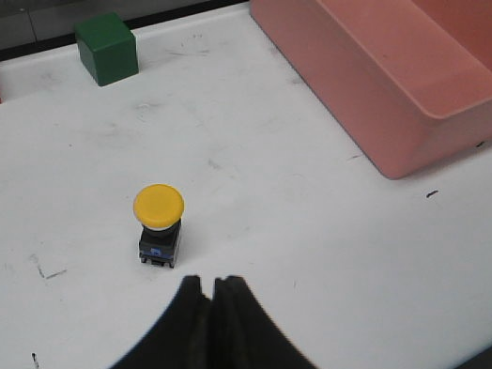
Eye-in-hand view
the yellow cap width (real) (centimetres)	4
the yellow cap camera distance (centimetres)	34
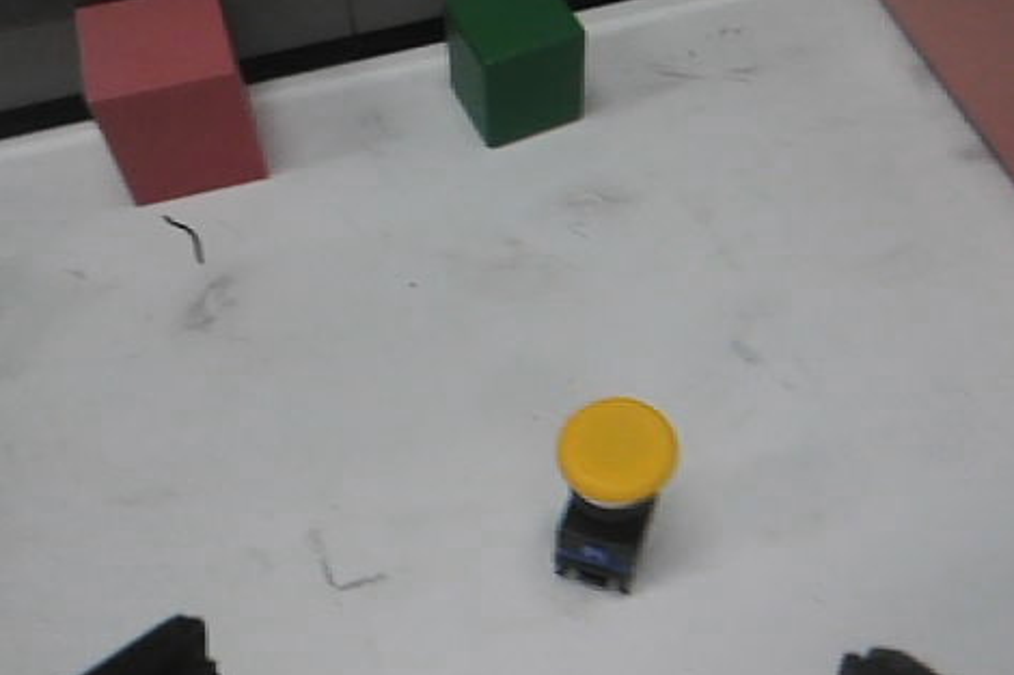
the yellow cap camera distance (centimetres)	33
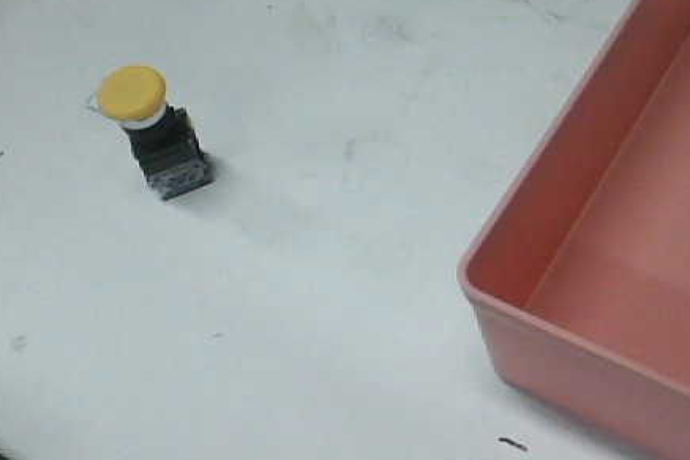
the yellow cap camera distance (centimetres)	42
